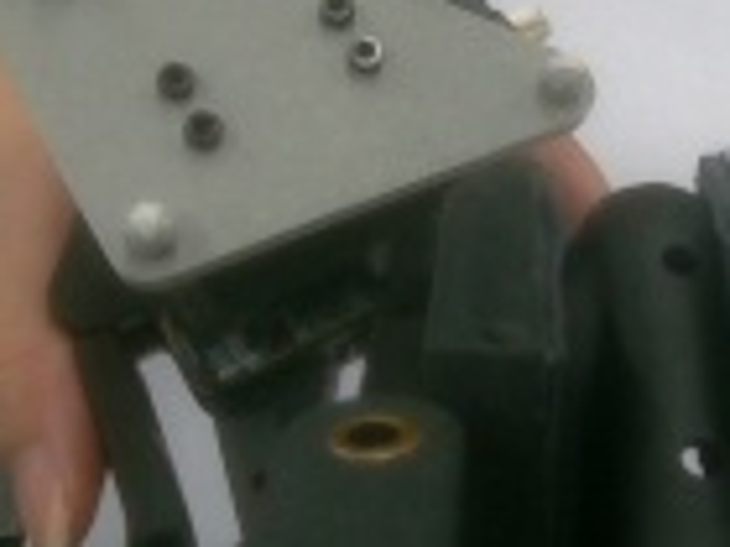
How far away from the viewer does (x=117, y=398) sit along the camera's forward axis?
0.183m

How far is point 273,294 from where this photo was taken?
17.5 cm

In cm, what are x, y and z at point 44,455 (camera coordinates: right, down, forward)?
(-4.6, 2.6, 17.7)

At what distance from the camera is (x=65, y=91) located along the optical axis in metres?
0.143

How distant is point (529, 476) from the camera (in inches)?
2.99

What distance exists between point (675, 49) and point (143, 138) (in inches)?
12.68

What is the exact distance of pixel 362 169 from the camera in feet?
0.479

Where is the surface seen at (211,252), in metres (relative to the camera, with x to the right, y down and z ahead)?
(-0.018, -0.003, 0.145)

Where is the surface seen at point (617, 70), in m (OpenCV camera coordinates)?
(0.097, -0.078, 0.420)

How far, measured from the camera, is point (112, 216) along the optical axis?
144mm

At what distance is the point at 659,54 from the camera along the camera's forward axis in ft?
1.386

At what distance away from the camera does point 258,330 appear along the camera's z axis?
6.89 inches

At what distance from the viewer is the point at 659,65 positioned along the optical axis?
0.418 meters
